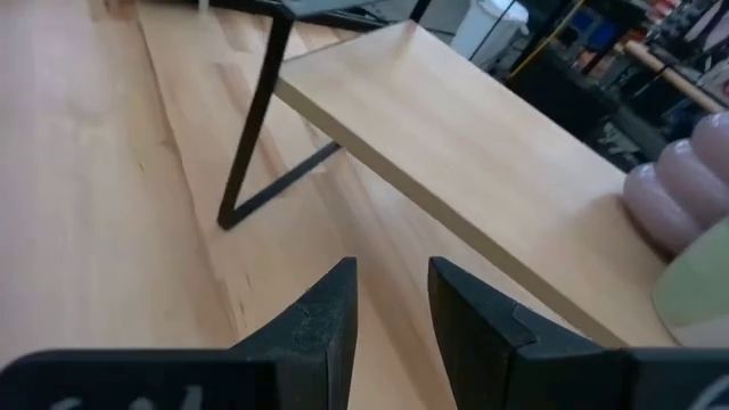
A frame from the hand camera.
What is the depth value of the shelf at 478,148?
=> 23.9 cm.
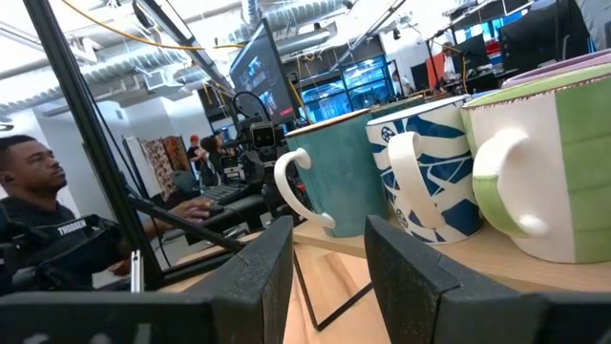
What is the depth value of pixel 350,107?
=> 569.6 cm.
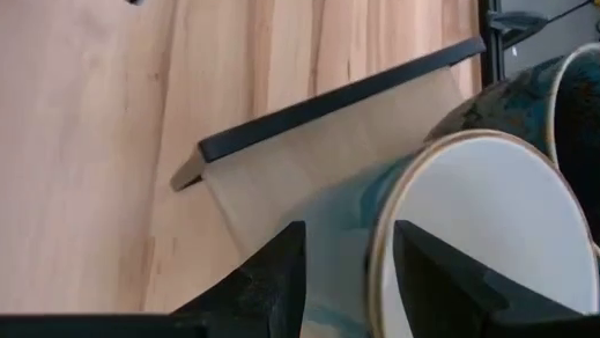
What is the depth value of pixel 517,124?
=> 15.1 cm.
